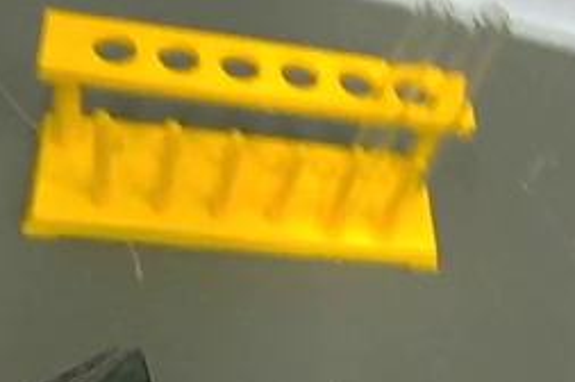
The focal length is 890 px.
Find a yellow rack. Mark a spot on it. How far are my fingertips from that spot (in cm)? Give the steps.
Where the fingertips would meet: pixel (399, 368), depth ≈ 14.9 cm
Yellow rack: pixel (171, 183), depth ≈ 47.6 cm
Ahead = object depth - fingertip depth = 47.6 - 14.9 = 32.7 cm
Right of the fingertips ≈ -12.0 cm
Down from the fingertips ≈ -5.7 cm
Distance = sqrt(ahead^2 + right^2 + down^2) = sqrt(32.7^2 + (-12.0)^2 + (-5.7)^2) = 35.3 cm
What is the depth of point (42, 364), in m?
0.439
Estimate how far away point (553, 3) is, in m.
0.714
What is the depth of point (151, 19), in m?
0.586
